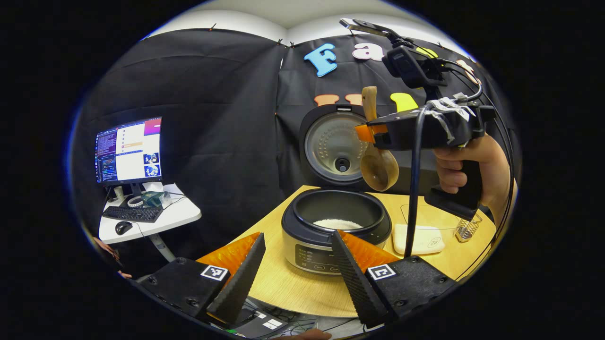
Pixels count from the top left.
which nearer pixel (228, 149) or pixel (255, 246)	pixel (255, 246)
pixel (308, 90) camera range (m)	0.850
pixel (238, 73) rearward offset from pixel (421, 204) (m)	0.129
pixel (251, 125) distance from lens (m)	0.835
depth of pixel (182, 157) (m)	0.611
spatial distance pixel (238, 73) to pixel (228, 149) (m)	0.557
